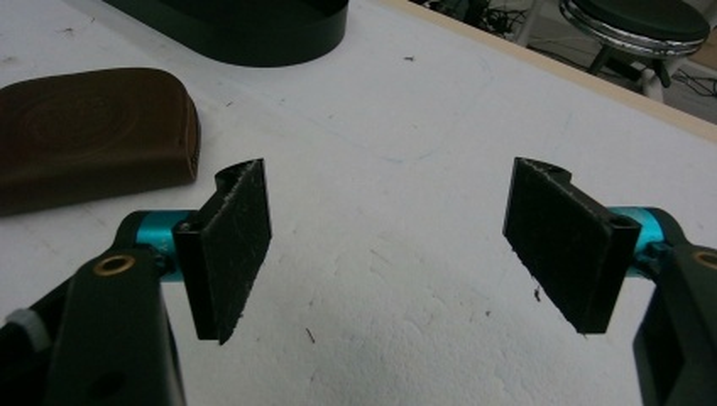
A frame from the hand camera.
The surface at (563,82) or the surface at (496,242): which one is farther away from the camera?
the surface at (563,82)

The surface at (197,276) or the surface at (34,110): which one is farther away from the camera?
the surface at (34,110)

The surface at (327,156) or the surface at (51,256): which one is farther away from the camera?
the surface at (327,156)

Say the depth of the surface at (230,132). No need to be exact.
about 9 inches

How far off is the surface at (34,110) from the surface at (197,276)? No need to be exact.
about 8 inches

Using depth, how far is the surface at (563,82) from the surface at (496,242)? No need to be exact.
about 8 inches

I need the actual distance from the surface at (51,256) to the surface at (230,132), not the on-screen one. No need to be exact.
about 5 inches

